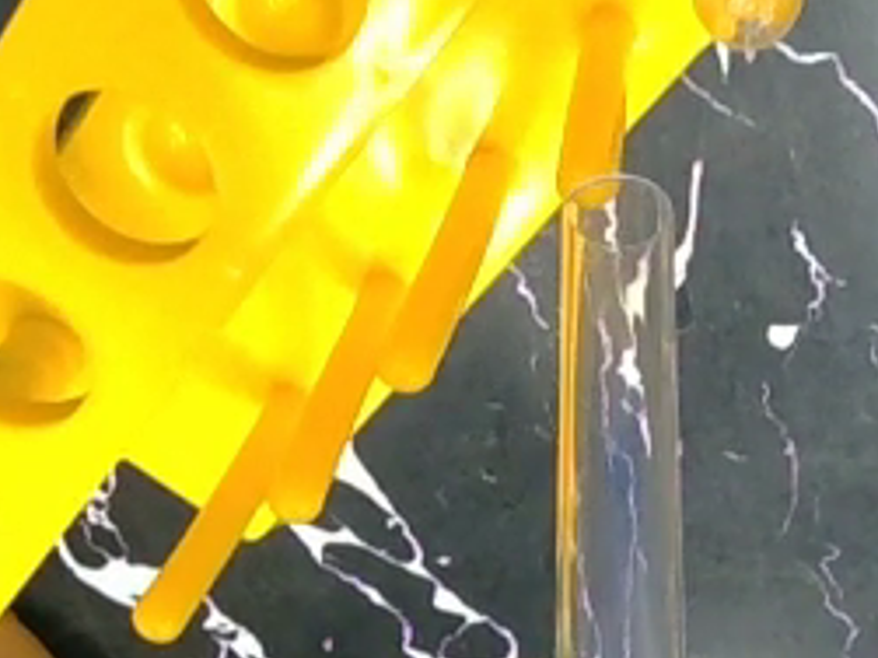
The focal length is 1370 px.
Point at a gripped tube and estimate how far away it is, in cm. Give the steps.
Pixel: (620, 603)
Edges: (557, 516), (680, 516)
Size in the image = 680 - 557 = 123 px
True size ~ 1.2 cm
Depth = focal length * true size / size in the image = 1370 * 1.2 / 123 = 13.4 cm
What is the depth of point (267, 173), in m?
0.159
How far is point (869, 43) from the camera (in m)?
0.236
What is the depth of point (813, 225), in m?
0.256
